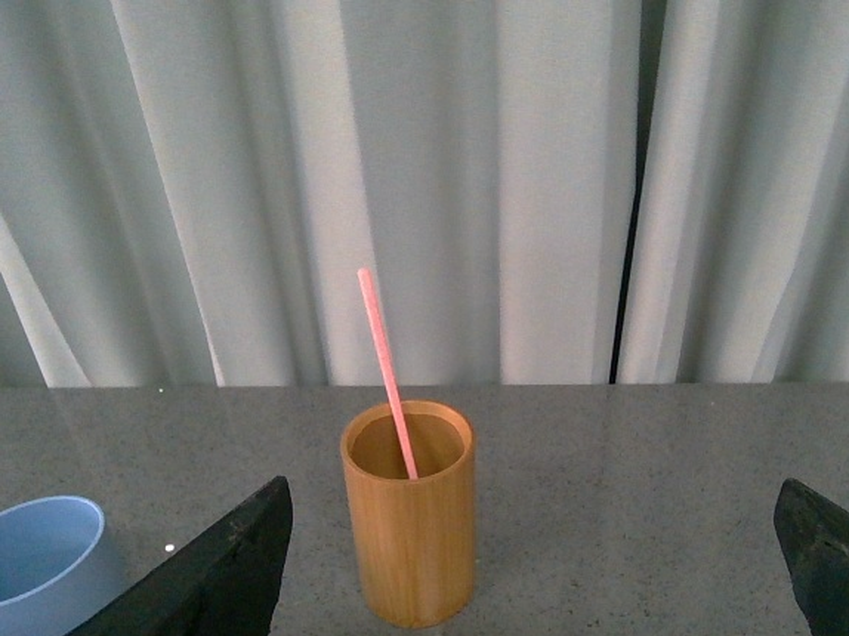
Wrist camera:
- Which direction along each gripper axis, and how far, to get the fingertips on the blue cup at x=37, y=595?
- The gripper should go 22.1cm to the left, 17.1cm down and 11.2cm forward.
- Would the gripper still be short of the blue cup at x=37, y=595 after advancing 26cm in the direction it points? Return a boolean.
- false
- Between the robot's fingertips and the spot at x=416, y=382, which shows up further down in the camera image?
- In the camera image, the robot's fingertips appear further down.
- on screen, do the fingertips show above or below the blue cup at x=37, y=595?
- In the picture, the fingertips are above the blue cup at x=37, y=595.
